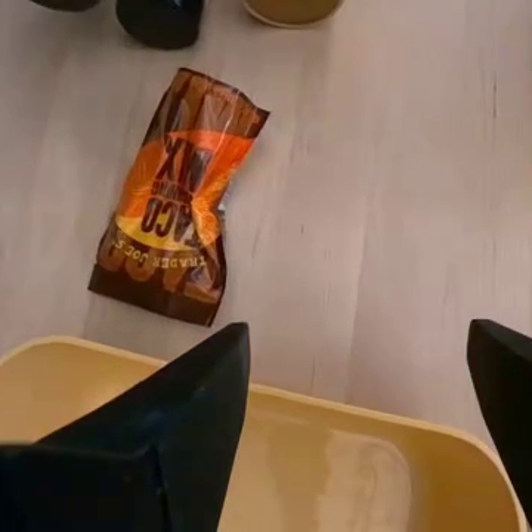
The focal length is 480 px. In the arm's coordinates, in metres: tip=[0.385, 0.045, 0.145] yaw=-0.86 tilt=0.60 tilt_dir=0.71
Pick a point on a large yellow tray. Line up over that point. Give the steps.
Large yellow tray: at (345, 467)
Spot straight below the gripper: (331, 369)
Error right in the image ≈ 0.007 m
Error up in the image ≈ -0.049 m
Image right, in the arm's axes = (cos(yaw), sin(yaw)) = (cos(-0.86), sin(-0.86)) = (0.652, -0.758)
Image up, in the arm's axes = (-sin(yaw), cos(yaw)) = (0.758, 0.652)
Move = error right * image right + error up * image up = 0.007 * (0.652, -0.758) + (-0.049) * (0.758, 0.652) = (-0.033, -0.037) m
Goal = tip + move = (0.385, 0.045) + (-0.033, -0.037) = (0.352, 0.008) m
Length of the move = sqrt((-0.033)^2 + (-0.037)^2) = 0.050 m
Lined up before moving (within 0.02 m)? 0.050 >= 0.02, so no
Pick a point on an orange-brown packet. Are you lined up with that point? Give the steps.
Orange-brown packet: at (160, 253)
Spot straight below the gripper: (331, 369)
Error right in the image ≈ -0.087 m
Error up in the image ≈ 0.057 m
Image right, in the arm's axes = (cos(yaw), sin(yaw)) = (cos(-0.86), sin(-0.86)) = (0.652, -0.758)
Image up, in the arm's axes = (-sin(yaw), cos(yaw)) = (0.758, 0.652)
Move = error right * image right + error up * image up = -0.087 * (0.652, -0.758) + 0.057 * (0.758, 0.652) = (-0.014, 0.103) m
Goal = tip + move = (0.385, 0.045) + (-0.014, 0.103) = (0.371, 0.148) m
Length of the move = sqrt((-0.014)^2 + 0.103^2) = 0.104 m
Lined up (within 0.02 m)? 0.104 >= 0.02, so no
